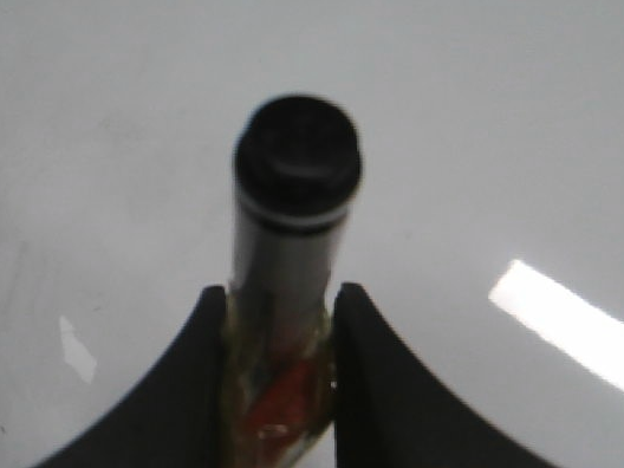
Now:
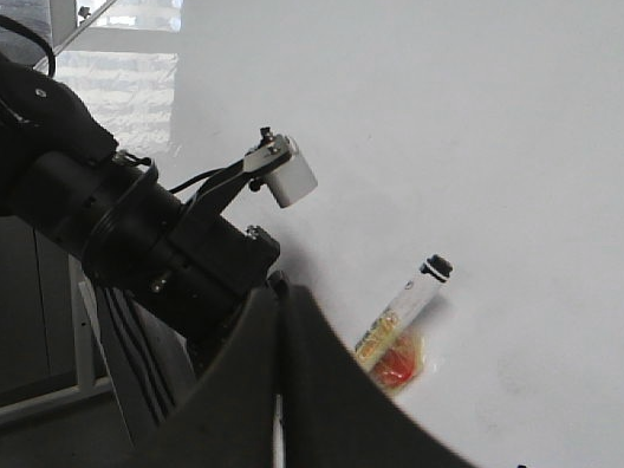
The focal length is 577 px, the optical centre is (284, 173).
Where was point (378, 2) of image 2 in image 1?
out of view
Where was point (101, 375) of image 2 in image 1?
out of view
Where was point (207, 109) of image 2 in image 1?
out of view
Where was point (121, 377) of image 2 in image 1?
out of view
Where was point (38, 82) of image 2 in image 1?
moved
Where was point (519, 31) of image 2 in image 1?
out of view
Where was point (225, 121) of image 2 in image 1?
out of view
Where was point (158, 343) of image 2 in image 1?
out of view
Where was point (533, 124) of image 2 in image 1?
out of view
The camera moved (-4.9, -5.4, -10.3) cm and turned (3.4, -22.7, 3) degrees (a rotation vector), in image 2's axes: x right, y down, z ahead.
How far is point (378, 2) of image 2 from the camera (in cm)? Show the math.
Same point in image 1: out of view, so can't triangulate
Depth ~ 51.2 cm
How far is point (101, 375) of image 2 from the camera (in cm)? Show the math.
Same point in image 1: out of view, so can't triangulate
Depth ~ 132.2 cm
